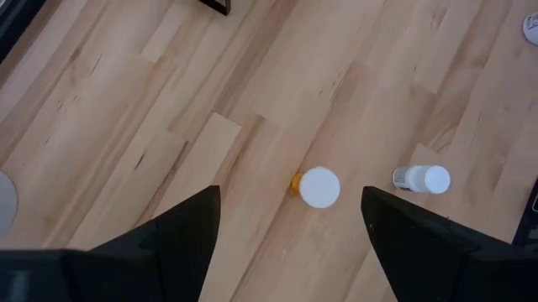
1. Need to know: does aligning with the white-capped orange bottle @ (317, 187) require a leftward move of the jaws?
no
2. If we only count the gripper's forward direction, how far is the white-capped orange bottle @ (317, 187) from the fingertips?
about 17.2 centimeters
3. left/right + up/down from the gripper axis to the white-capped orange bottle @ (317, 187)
right: 4.0 centimeters, down: 8.1 centimeters
